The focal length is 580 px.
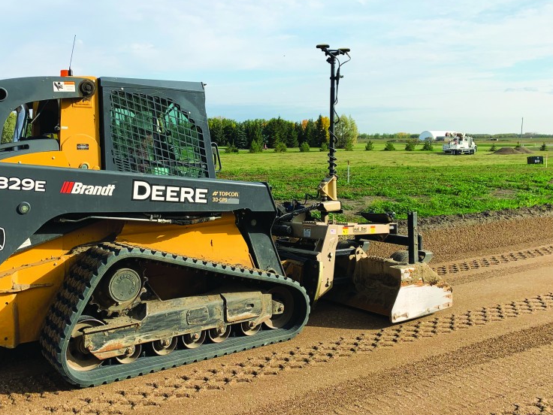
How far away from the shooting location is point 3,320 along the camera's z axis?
4913 millimetres

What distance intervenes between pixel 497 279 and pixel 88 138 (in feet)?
21.9

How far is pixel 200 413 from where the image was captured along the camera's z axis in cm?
467

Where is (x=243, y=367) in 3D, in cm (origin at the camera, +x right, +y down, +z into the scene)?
(-33, 156, 562)

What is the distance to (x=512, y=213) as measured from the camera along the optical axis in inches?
596

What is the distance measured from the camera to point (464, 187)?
2111 cm

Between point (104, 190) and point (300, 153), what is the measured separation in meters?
56.3

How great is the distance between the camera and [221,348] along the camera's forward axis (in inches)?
232

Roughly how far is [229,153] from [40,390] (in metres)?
57.2

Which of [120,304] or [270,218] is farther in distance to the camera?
[270,218]

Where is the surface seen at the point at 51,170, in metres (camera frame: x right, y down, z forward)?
(-1.91, -0.32, 4.79)

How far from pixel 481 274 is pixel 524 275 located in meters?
0.63

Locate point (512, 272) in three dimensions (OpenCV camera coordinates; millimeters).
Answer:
(3769, 1043, 9540)

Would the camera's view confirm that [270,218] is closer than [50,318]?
No

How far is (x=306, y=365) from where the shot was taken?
5766mm

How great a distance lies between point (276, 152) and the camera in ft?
206

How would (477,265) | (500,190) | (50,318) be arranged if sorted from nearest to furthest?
(50,318), (477,265), (500,190)

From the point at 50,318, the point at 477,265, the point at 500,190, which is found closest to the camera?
the point at 50,318

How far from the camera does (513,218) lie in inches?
577

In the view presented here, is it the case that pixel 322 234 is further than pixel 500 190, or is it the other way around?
pixel 500 190

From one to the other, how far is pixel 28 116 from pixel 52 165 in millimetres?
809

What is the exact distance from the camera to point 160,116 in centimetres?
572

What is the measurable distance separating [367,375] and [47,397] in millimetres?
2904
